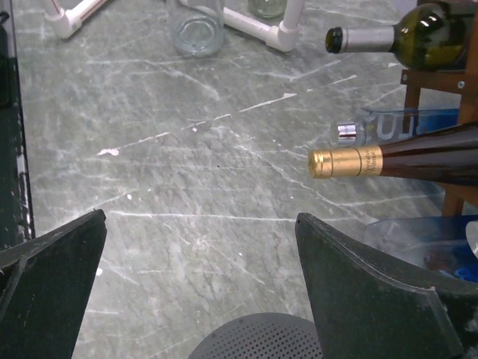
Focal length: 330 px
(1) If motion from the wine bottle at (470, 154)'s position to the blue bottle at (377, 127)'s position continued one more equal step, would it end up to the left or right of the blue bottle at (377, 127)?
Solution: left
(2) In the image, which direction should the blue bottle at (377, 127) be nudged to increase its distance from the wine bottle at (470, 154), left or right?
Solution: left
